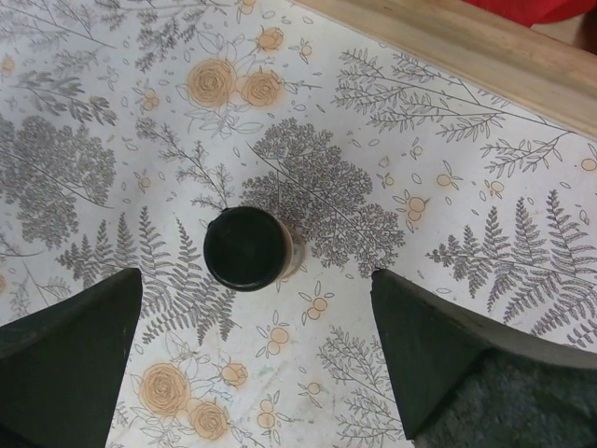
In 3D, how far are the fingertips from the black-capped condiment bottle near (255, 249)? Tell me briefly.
roughly 4.1 centimetres
